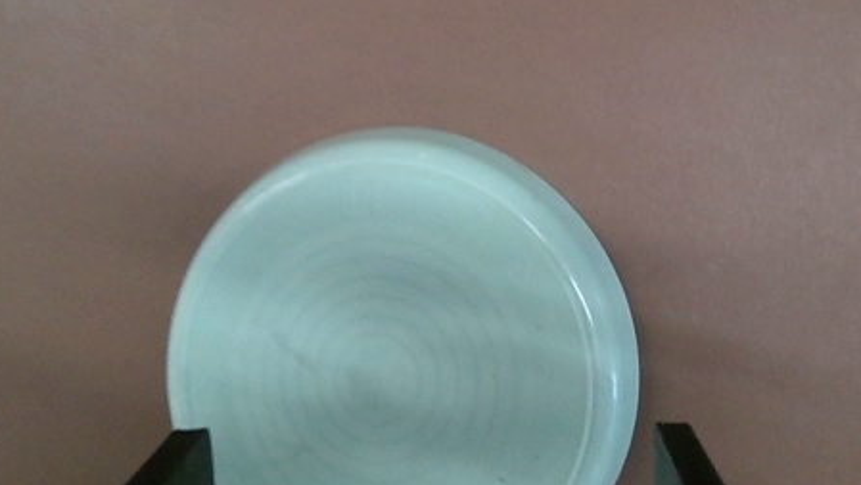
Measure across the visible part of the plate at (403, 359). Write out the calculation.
True size ~ 17.3 cm
Edge pixels: (169, 369), (637, 369)
Apparent size = 637 - 169 = 468 px
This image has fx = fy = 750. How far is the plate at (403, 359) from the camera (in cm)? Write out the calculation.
Distance = focal length * true size / apparent size = 750 * 17.3 / 468 = 27.7 cm
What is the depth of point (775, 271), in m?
0.26
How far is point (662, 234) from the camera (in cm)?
26.8
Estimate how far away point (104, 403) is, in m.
0.30
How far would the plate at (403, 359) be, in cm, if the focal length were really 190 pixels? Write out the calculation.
Distance = focal length * true size / apparent size = 190 * 17.3 / 468 = 7.0 cm
